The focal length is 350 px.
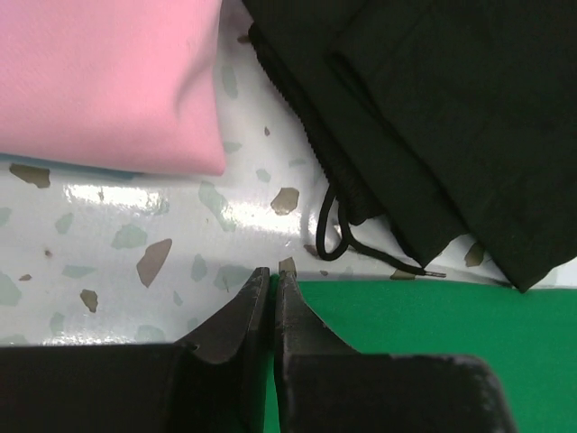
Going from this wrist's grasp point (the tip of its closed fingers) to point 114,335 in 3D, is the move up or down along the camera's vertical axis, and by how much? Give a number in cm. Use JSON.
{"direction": "down", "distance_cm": 3.6}

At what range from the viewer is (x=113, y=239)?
182 millimetres

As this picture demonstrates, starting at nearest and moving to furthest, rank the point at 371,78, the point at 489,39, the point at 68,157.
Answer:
the point at 68,157 → the point at 371,78 → the point at 489,39

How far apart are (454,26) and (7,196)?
237 millimetres

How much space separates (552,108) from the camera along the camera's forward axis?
0.629 feet

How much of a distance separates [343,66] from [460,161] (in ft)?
0.251

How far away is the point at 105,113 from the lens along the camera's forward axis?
0.127 m

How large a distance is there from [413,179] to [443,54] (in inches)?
2.52

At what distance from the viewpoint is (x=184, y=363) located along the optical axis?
0.111 feet

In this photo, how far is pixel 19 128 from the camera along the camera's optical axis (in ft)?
0.389

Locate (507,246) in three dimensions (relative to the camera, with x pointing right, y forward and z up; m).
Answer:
(0.125, 0.205, -0.016)

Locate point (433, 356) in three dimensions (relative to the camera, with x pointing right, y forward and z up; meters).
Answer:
(0.013, 0.033, -0.013)

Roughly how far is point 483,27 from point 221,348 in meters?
0.200

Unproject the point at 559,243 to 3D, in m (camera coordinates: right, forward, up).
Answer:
(0.156, 0.205, -0.014)

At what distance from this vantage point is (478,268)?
0.242 meters

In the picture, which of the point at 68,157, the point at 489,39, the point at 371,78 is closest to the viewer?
the point at 68,157

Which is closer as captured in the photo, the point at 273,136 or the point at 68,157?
the point at 68,157

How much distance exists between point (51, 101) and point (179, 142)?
45mm

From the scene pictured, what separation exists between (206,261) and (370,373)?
0.564 feet

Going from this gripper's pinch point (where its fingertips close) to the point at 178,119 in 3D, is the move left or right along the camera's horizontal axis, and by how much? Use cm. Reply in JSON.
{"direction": "left", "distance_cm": 3.8}

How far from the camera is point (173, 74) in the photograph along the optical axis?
0.136 metres

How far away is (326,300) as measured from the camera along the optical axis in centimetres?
21.4

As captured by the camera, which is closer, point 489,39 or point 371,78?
point 371,78

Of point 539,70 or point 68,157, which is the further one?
point 539,70

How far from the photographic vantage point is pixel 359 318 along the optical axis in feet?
0.751

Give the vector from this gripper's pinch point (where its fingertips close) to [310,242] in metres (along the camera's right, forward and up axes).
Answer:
(0.018, 0.062, 0.011)

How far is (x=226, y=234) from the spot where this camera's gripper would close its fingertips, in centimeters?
6.0
